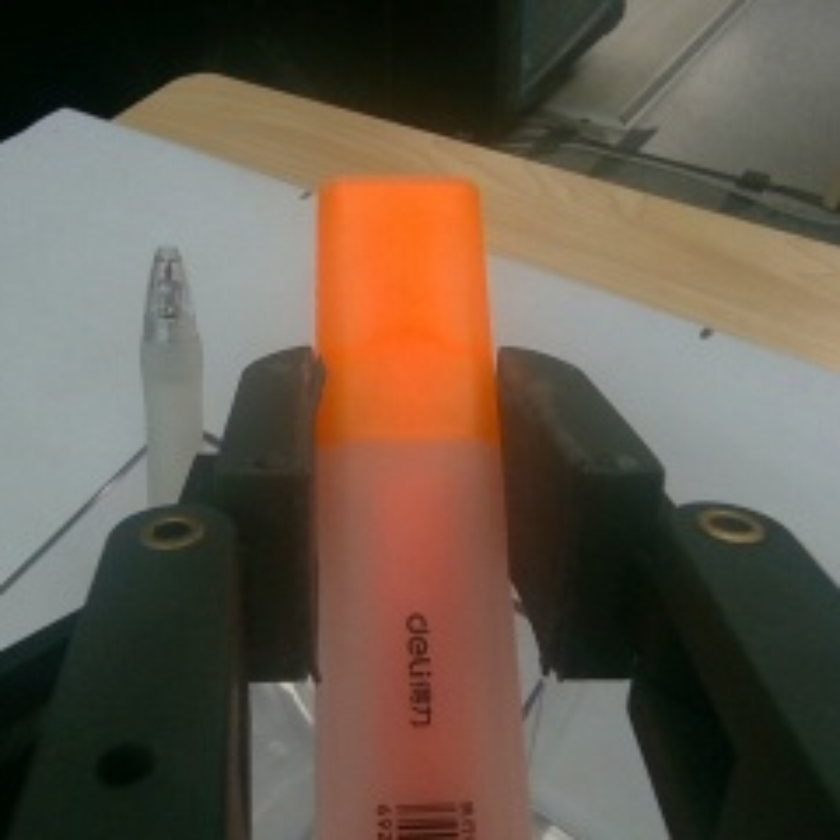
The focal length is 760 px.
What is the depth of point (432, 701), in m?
0.088
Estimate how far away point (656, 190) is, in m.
1.525
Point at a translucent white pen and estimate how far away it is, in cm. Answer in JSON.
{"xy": [169, 330], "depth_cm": 13.5}
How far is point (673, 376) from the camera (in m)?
0.281
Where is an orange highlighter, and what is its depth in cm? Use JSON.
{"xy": [421, 778], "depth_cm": 8.5}
